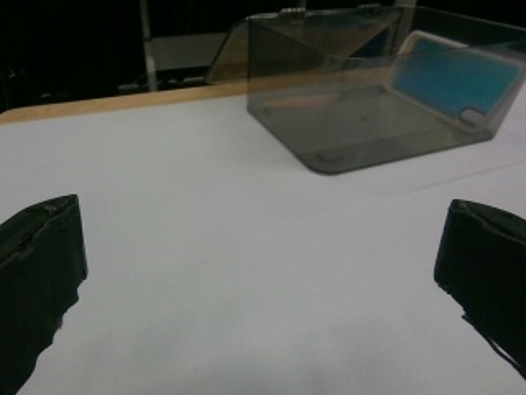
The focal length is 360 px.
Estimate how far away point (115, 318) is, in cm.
19.5
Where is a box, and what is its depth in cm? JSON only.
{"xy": [385, 84], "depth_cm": 27.3}
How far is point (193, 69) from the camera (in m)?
1.76
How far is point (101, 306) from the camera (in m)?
0.20
